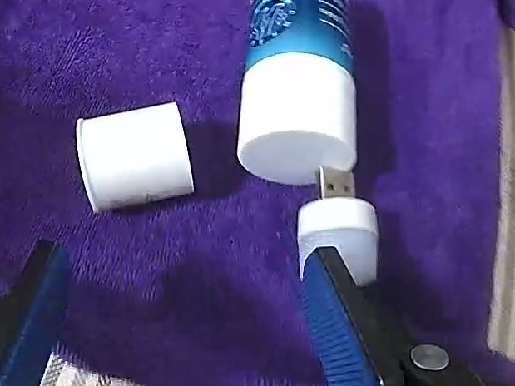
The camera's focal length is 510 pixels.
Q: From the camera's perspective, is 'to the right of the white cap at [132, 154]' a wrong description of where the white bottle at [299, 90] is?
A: No.
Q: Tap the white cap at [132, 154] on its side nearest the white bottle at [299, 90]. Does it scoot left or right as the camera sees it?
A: Left.
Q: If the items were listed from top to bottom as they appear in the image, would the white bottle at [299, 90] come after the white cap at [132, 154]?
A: No.
